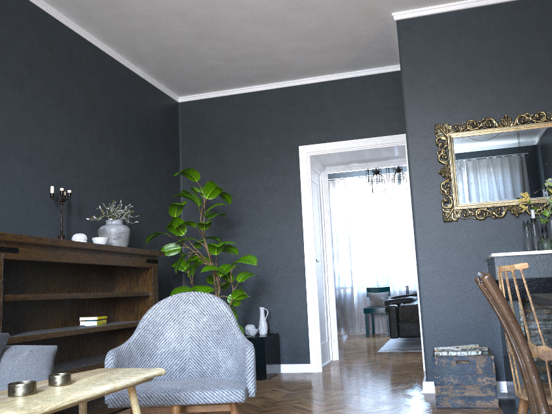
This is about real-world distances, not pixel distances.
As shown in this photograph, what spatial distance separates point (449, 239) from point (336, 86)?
2.30 metres

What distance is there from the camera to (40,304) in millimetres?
3937

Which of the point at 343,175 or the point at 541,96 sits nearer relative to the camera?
the point at 541,96

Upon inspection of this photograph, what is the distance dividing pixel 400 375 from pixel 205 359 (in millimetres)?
2925

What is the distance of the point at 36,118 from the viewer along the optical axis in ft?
13.5

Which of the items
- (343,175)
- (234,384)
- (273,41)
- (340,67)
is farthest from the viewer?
(343,175)

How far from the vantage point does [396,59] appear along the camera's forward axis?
5.67 m

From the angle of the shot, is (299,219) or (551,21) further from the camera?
(299,219)

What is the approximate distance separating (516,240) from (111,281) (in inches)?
126

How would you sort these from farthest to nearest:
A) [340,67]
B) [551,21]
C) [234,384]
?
[340,67] > [551,21] > [234,384]

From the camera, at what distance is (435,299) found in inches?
172

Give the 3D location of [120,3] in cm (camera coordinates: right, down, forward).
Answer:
(-117, -154, 436)

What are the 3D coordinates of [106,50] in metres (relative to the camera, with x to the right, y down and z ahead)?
(-1.49, -1.38, 5.09)

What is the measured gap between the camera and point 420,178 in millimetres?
4508

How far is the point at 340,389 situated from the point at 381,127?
261 centimetres

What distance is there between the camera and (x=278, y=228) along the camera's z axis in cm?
596

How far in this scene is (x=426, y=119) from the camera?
455 centimetres

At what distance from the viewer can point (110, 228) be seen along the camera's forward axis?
440 cm

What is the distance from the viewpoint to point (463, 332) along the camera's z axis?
14.0 ft

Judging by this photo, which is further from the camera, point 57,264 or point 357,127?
point 357,127

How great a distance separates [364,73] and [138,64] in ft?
7.38

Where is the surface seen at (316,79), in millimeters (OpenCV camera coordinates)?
(421, -1337, 6051)

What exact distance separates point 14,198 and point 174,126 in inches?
105
